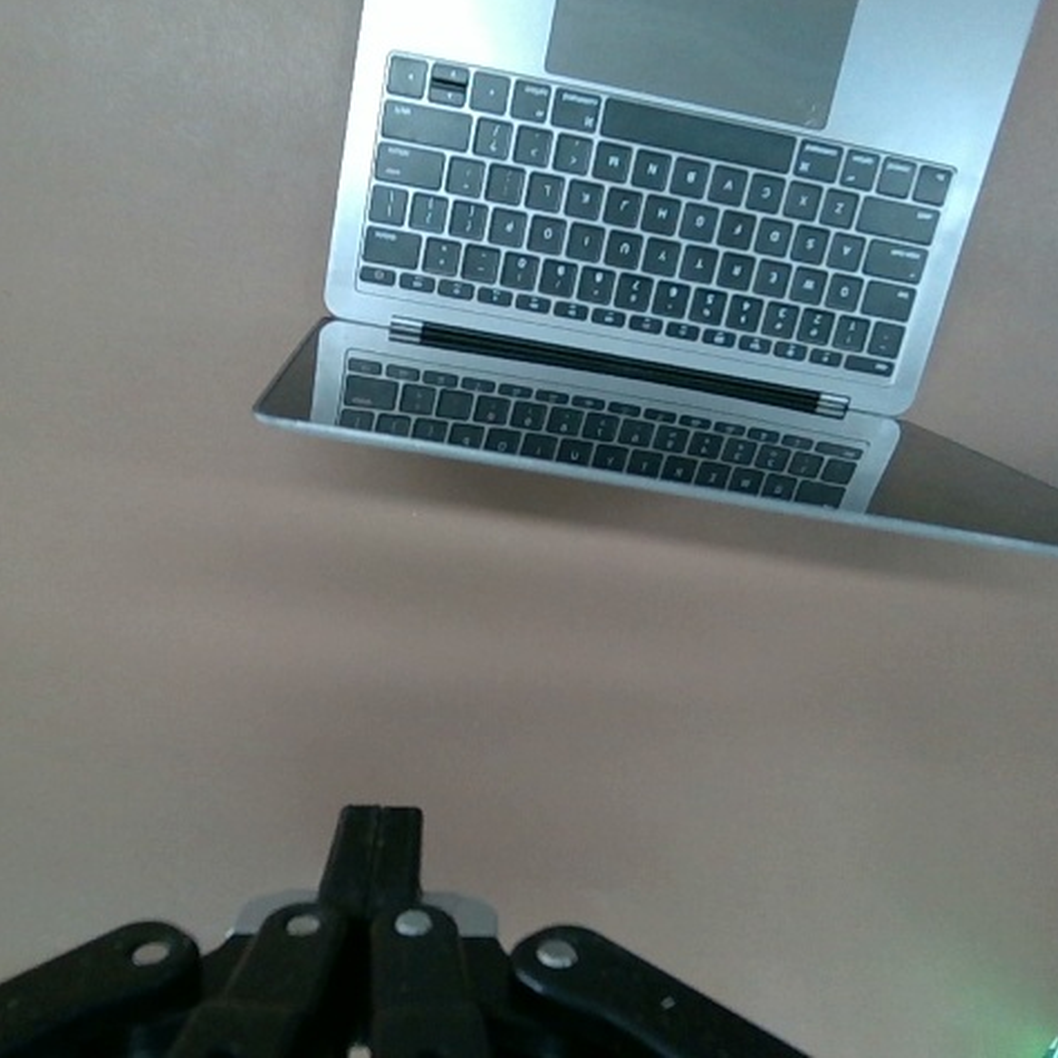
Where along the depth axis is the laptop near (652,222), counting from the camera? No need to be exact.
41 cm

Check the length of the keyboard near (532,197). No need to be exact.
27 cm

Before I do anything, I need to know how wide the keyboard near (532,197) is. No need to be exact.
10 cm

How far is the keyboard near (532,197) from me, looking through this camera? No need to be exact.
40 cm

